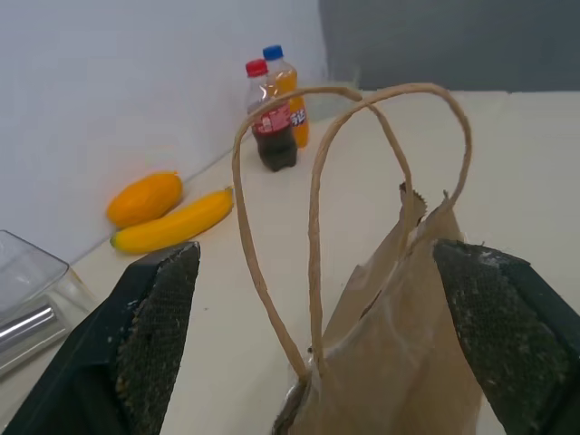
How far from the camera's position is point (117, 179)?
500 mm

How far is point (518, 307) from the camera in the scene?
6.7 cm

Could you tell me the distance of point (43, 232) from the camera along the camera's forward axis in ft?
1.440

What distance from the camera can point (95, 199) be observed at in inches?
18.98

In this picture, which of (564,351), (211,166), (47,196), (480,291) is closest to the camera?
(564,351)

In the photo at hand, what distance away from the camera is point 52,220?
17.48 inches

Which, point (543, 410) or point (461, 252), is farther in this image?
point (461, 252)

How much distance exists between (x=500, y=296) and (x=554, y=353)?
0.015 m

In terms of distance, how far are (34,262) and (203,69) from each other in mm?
369

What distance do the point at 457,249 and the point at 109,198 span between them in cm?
50.1

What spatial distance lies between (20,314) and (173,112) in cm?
33.9

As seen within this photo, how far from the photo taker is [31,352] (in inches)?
13.36

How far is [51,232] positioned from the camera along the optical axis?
1.464 ft

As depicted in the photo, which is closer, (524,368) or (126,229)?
(524,368)

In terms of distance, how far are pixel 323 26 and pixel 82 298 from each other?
72.0cm

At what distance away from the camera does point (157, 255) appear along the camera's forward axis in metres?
0.085

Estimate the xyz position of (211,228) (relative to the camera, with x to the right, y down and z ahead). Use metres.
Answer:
(-0.101, 0.011, 0.467)

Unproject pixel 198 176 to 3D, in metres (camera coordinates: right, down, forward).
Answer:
(-0.153, -0.074, 0.600)

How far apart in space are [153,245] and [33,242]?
0.473ft

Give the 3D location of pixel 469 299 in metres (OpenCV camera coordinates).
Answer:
(0.043, 0.019, 0.084)

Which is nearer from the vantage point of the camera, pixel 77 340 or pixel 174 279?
pixel 77 340

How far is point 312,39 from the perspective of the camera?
77.7cm

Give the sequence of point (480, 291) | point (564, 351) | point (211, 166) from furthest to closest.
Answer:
point (211, 166), point (480, 291), point (564, 351)
